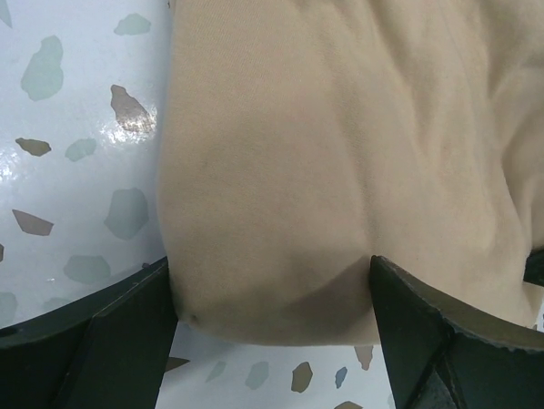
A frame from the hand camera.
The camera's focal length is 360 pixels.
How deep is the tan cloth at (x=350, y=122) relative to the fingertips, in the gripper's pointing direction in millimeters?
45 millimeters

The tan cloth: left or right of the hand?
Right

